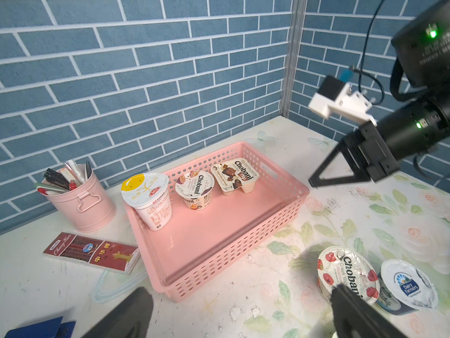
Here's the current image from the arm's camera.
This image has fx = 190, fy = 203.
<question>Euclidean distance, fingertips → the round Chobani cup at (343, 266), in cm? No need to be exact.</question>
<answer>Roughly 31 cm</answer>
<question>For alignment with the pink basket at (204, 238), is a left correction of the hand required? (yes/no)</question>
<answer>Yes</answer>
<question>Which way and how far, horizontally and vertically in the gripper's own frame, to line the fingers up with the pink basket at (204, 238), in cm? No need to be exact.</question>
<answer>Left by 8 cm, then down by 21 cm</answer>
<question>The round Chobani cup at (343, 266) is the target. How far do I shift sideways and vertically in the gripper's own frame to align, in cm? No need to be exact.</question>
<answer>Right by 18 cm, then down by 18 cm</answer>
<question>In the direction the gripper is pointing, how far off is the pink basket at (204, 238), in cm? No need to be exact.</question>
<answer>Roughly 26 cm</answer>
